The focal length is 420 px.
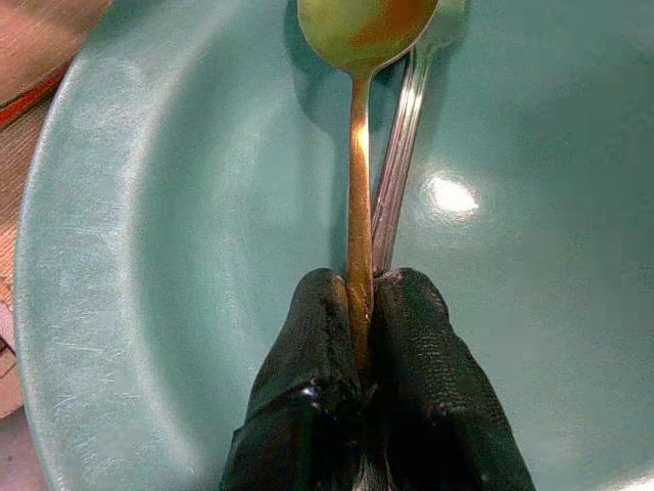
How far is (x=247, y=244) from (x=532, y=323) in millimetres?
74

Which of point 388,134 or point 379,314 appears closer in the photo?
point 379,314

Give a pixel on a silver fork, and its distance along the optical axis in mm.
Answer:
[409, 113], 105 mm

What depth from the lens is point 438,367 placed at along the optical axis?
0.211 ft

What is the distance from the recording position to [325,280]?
8.7cm

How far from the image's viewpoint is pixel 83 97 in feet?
0.351

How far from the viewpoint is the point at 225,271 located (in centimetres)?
11.1

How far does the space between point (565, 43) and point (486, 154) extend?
3.3 cm

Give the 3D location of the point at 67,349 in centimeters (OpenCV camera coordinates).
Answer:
(-6.1, 2.5, 9.8)

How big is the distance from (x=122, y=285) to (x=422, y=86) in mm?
91

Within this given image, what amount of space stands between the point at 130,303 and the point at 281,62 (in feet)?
0.246

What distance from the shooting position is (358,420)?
2.66 inches

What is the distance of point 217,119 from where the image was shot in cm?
11.6

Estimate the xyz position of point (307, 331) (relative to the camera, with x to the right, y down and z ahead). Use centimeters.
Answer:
(-0.3, 1.5, 7.2)

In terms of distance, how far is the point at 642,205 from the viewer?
0.095 metres

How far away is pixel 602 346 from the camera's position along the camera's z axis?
3.85 inches

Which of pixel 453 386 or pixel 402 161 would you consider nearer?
pixel 453 386
